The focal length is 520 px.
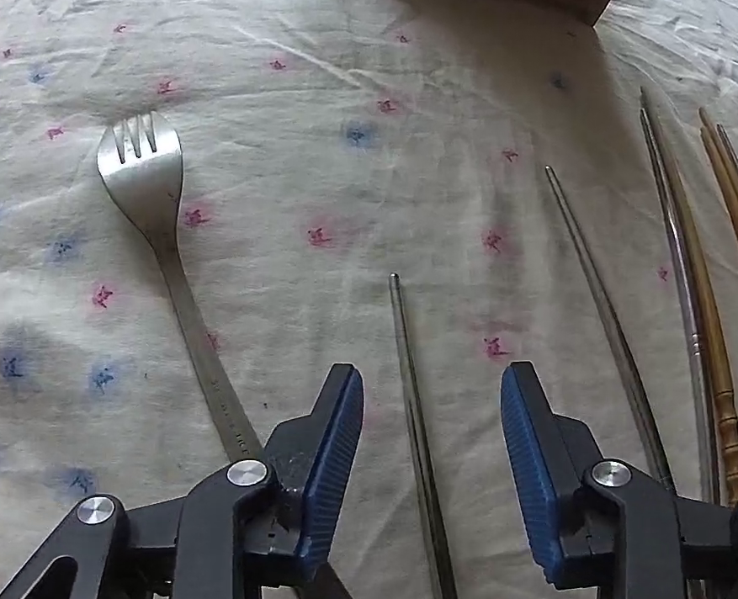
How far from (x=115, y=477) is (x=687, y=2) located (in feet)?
1.513

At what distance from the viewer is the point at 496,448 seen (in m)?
0.142

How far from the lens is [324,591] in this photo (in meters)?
0.119

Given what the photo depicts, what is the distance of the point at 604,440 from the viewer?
0.485 ft

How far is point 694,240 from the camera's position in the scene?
0.187m

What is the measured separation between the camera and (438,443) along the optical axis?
14.0cm

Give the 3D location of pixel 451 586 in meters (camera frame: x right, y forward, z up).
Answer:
(0.020, 0.124, -0.078)

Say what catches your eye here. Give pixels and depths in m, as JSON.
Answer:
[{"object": "metal chopstick", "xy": [417, 434], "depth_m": 0.141}, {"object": "large fork", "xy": [156, 234], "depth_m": 0.145}]

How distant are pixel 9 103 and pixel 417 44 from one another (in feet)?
0.586

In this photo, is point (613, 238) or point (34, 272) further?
point (613, 238)

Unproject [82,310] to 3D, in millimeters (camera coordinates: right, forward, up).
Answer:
(-85, 137, -5)

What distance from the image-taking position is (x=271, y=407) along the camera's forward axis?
13.7cm

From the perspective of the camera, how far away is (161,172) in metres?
0.147

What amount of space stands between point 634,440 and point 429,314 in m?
0.080

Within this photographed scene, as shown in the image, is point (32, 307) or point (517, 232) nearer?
point (32, 307)

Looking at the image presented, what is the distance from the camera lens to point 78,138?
6.29 inches

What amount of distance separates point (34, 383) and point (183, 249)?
6.2 centimetres

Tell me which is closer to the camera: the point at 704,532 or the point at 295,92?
the point at 704,532
